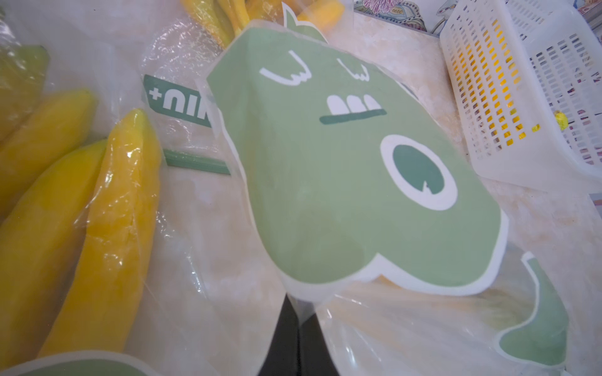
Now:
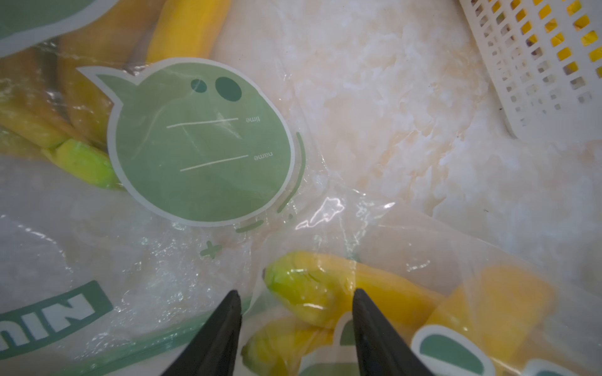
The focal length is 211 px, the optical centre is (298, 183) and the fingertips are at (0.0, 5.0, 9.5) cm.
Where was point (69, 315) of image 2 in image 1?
[207, 112]
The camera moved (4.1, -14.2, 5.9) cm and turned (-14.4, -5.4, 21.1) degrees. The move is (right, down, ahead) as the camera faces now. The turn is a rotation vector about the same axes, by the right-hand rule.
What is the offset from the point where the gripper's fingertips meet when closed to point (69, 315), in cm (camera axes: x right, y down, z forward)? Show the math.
In image 1: (207, 112)
Lens distortion: small
Corrected for the turn = (207, 112) rotated by (14.4, 5.4, -21.1) degrees = (191, 91)
Parallax in y = 91 − 315 = -224 px
Pixels from centre = 91 − 183 = -92 px
Depth = (focal length × move down − pixels from centre × move ahead) / parallax = (211 × (-14.2) − (-92) × 5.9) / (-224) = (-2996.2 − (-542.8)) / (-224) = -2453.4 / (-224) = 11.0 cm
Right of the camera ≈ -11.9 cm
Down from the camera ≈ 6.5 cm
From the fingertips = (right, down, depth) − fingertips = (-11.9, 6.5, 11.0) − (0.0, 5.0, 9.5) = (-11.9, 1.5, 1.5) cm
Between the fingers? no
